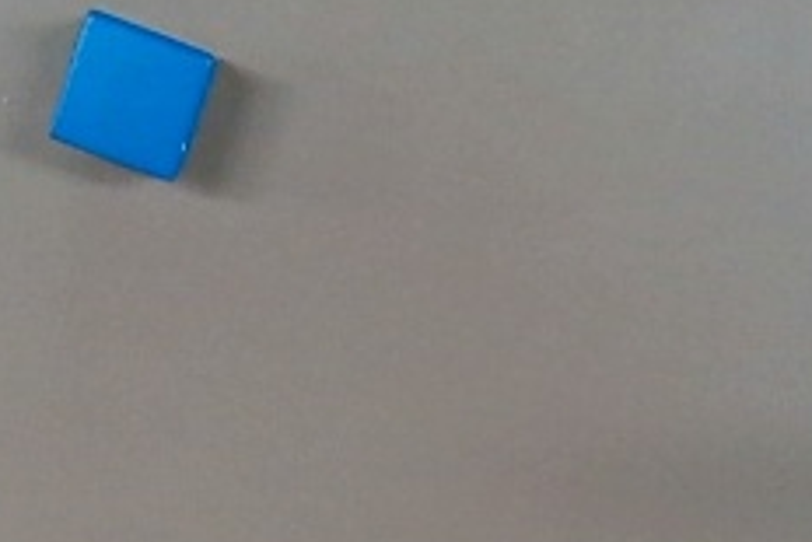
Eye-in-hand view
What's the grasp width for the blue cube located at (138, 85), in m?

0.050 metres

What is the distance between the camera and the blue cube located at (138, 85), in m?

0.501 metres

